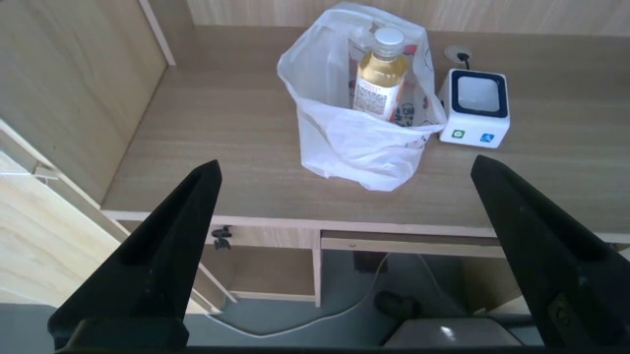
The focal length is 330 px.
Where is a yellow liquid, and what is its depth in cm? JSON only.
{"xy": [381, 72], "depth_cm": 41.1}
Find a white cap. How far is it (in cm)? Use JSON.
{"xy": [388, 34], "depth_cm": 39.2}
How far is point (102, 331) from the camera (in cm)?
6.5
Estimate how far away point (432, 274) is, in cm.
108.4
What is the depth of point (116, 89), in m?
0.49
